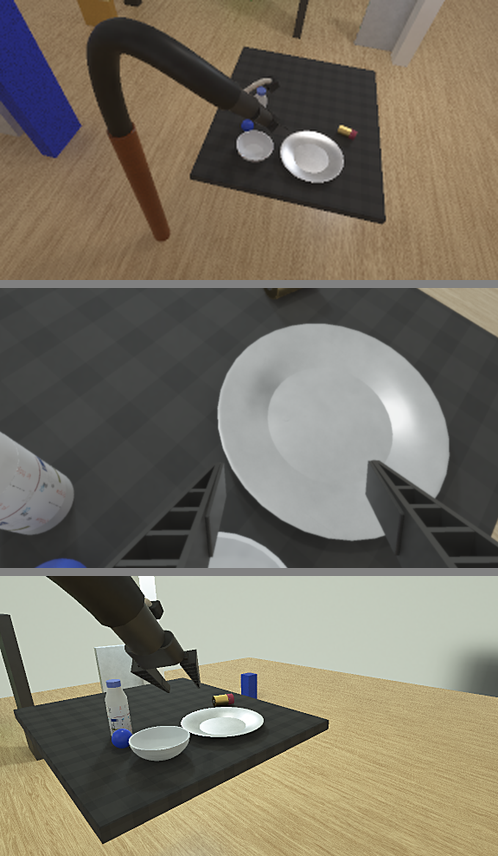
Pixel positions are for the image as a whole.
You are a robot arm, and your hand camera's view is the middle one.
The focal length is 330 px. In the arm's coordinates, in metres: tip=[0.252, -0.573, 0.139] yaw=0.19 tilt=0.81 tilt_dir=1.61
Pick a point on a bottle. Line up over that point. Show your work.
Bottle: at (4, 482)
Where the gripper would land if lowered straight down: (261, 521)
Offset right in the image ≈ -0.145 m
Offset up in the image ≈ 0.005 m
Image right, in the arm's axes = (cos(yaw), sin(yaw)) = (cos(0.19), sin(0.19)) = (0.982, 0.189)
Image up, in the arm's axes = (-sin(yaw), cos(yaw)) = (-0.189, 0.982)
Move = offset right × image right + offset up × image up = -0.145 × (0.982, 0.189) + 0.005 × (-0.189, 0.982) = (-0.143, -0.022) m
New position = tip + move = (0.252, -0.573) + (-0.143, -0.022) = (0.109, -0.595) m
Length of the move = √((-0.143)² + (-0.022)²) = 0.145 m
Lined up before the move (within 0.02 m)? 0.145 ≥ 0.02, so no
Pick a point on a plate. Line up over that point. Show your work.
Plate: at (328, 426)
Where the gripper would land if lowered straight down: (261, 521)
Offset right in the image ≈ 0.061 m
Offset up in the image ≈ 0.082 m
Image right, in the arm's axes = (cos(yaw), sin(yaw)) = (cos(0.19), sin(0.19)) = (0.982, 0.189)
Image up, in the arm's axes = (-sin(yaw), cos(yaw)) = (-0.189, 0.982)
Move = offset right × image right + offset up × image up = 0.061 × (0.982, 0.189) + 0.082 × (-0.189, 0.982) = (0.044, 0.092) m
New position = tip + move = (0.252, -0.573) + (0.044, 0.092) = (0.296, -0.481) m
Length of the move = √(0.044² + 0.092²) = 0.102 m
Lined up before the move (within 0.02 m)? 0.102 ≥ 0.02, so no
